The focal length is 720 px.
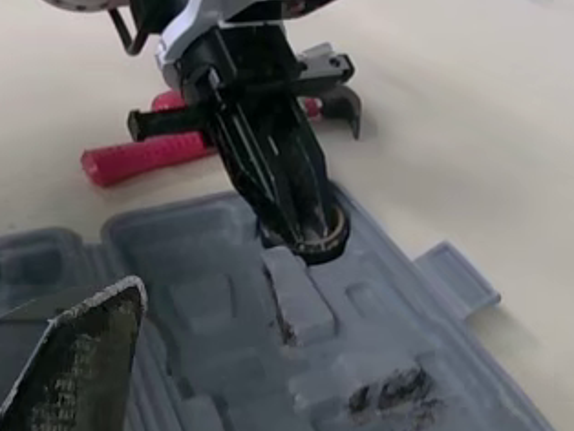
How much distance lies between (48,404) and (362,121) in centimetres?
41.7

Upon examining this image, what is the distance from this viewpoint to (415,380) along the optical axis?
0.271 metres

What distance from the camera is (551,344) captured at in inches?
11.99

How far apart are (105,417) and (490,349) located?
0.239 meters

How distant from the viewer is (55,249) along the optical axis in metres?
0.309

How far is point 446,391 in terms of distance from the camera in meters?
0.272

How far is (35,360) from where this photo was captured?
67mm

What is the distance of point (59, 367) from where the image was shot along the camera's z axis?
0.072 m

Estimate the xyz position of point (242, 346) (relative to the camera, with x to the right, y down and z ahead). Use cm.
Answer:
(-1.9, 5.4, 29.2)

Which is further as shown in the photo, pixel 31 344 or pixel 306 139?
pixel 306 139

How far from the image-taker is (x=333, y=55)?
1.432ft

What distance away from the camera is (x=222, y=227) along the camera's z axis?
0.332 metres

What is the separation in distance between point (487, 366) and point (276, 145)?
0.417ft

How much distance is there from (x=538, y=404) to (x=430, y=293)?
63 mm

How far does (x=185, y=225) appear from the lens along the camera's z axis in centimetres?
32.7

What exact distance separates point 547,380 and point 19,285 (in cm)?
22.4

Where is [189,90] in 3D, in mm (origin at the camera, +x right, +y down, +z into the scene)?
(-44, -55, 326)

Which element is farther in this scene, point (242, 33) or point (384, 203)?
point (384, 203)

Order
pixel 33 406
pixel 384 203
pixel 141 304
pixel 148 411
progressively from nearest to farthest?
pixel 33 406
pixel 141 304
pixel 148 411
pixel 384 203

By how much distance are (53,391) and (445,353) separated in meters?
0.238

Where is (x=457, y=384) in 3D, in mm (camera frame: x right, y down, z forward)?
(67, 66, 276)

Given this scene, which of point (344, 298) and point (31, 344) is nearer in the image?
point (31, 344)

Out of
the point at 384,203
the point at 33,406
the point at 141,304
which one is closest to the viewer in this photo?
the point at 33,406
